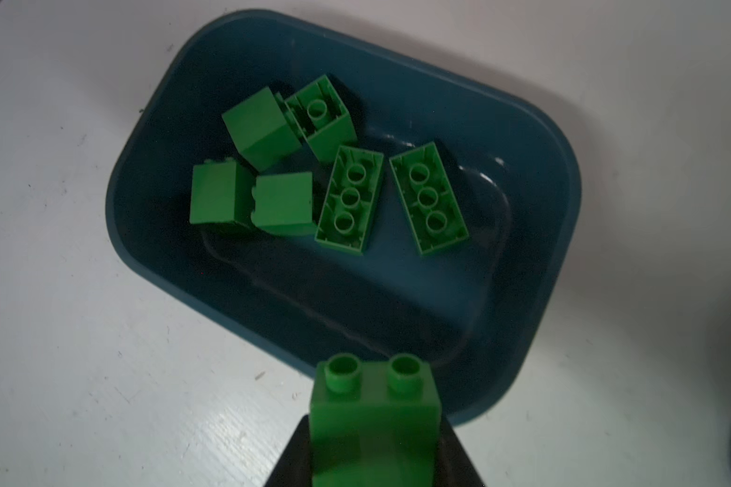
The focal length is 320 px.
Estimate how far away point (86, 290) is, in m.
0.25
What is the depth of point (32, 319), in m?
0.25
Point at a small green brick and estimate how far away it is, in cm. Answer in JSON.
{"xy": [376, 402], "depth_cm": 7.6}
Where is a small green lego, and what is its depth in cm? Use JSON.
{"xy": [417, 166], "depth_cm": 20.8}
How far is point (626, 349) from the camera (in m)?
0.20
